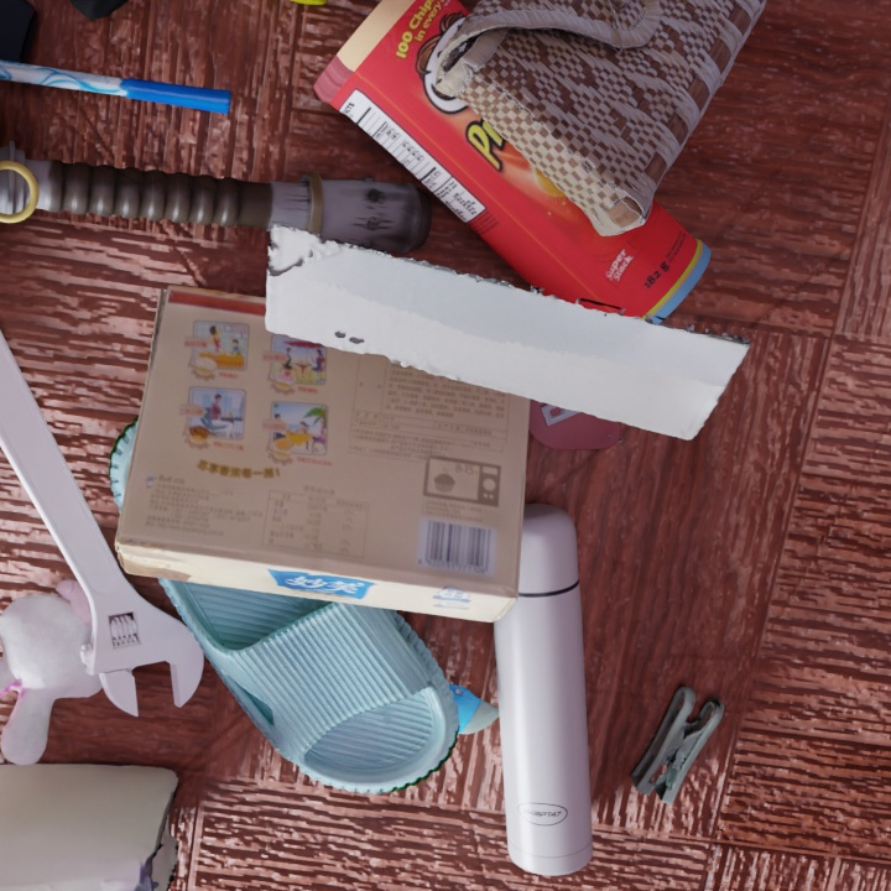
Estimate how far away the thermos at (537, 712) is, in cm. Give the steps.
Opposite edges: (532, 504), (551, 876)
Actual span parallel to the image plane ≈ 22.5 cm
Apparent span = √((551 - 532)² + (876 - 504)²) = 372 px
Focal length ≈ 1140 px
Depth = focal length × actual span / apparent span = 1140 × 22.5 / 372 = 69.0 cm
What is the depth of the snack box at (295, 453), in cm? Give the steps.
Opposite edges: (134, 429), (524, 484)
Actual span parallel to the image plane ≈ 21.4 cm
Apparent span = √((524 - 134)² + (484 - 429)²) = 394 px
Depth = focal length × actual span / apparent span = 1140 × 21.4 / 394 = 61.9 cm
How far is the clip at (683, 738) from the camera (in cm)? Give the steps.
Opposite edges: (694, 692), (641, 793)
Actual span parallel to the image plane ≈ 7.2 cm
Apparent span = √((694 - 641)² + (793 - 692)²) = 114 px
Depth = focal length × actual span / apparent span = 1140 × 7.2 / 114 = 72.0 cm
